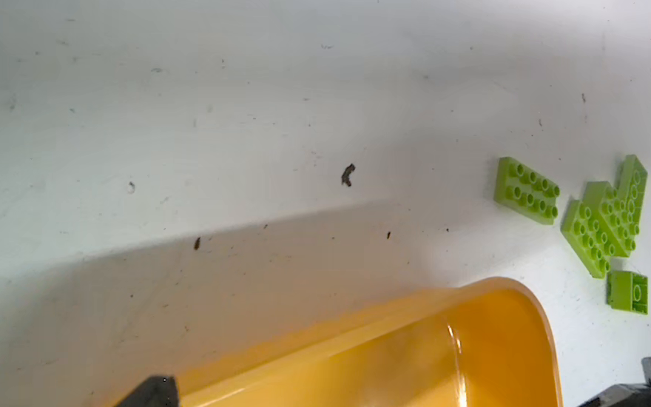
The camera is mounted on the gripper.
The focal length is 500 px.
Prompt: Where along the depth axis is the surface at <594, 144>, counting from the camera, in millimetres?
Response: 422 mm

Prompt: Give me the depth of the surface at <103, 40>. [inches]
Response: 8.7 in

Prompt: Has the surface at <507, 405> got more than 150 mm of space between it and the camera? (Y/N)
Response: Y

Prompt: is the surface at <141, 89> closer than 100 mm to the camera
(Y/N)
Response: N

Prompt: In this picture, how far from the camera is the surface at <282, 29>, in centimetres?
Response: 26.2 cm

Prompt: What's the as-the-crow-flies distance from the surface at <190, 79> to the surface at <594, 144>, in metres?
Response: 0.359 m

